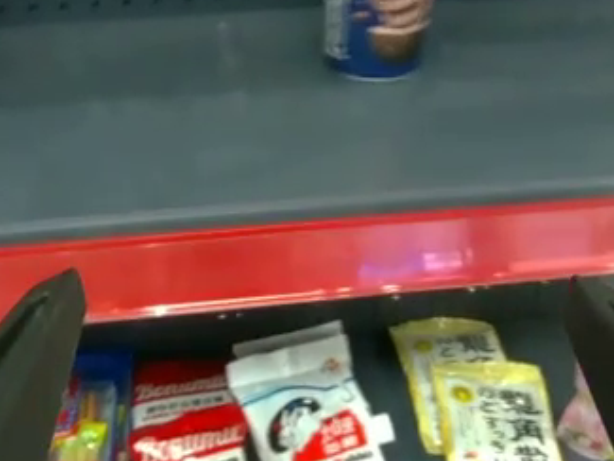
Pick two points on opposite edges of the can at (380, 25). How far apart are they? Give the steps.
Physical size ≈ 6.6 cm
Edge pixels: (325, 25), (427, 25)
Size in pixels = 427 - 325 = 102 px
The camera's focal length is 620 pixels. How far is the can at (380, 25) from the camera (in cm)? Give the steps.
Distance = focal length × physical size / size in pixels = 620 × 6.6 / 102 = 40.1 cm
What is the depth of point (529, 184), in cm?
31.7
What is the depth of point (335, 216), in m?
0.31
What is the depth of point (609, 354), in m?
0.11
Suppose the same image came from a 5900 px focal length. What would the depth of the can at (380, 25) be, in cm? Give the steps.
Distance = focal length × physical size / size in pixels = 5900 × 6.6 / 102 = 381.8 cm
